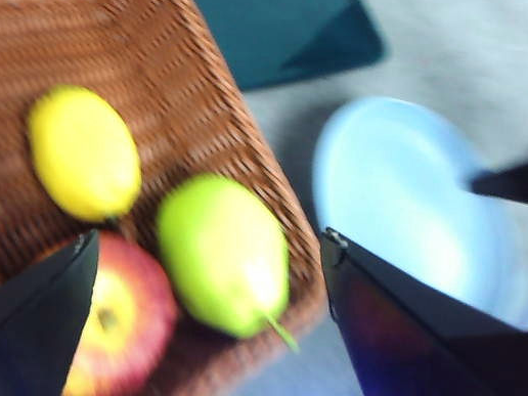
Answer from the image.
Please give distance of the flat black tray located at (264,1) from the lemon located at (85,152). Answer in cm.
~26.8 cm
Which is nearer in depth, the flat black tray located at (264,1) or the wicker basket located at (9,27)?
the wicker basket
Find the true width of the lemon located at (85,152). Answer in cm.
~5.5 cm
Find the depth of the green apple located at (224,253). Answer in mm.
~238 mm
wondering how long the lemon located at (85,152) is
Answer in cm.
~7.8 cm
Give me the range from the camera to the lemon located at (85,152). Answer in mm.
~245 mm
